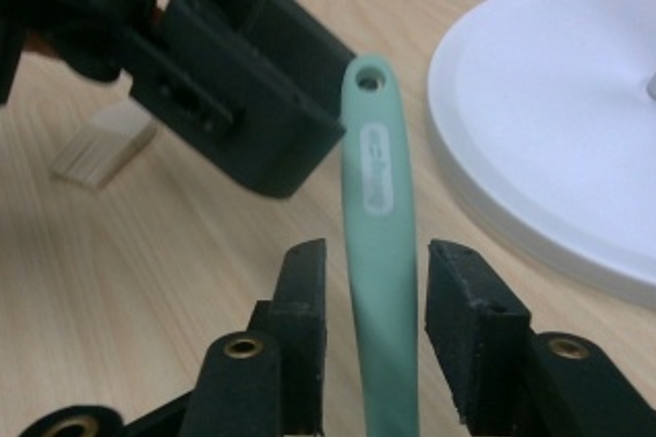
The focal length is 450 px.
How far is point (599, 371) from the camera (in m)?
0.062
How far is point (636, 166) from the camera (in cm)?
17.2
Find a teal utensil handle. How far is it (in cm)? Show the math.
Pixel: (377, 257)
Endpoints: (348, 278), (416, 274)
Size in pixels = sqrt((416 - 348)^2 + (278 - 274)^2) = 68 px
True size: about 1.3 cm
Distance = focal length * true size / size in pixels = 450 * 1.3 / 68 = 8.6 cm
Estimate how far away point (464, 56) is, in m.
0.217
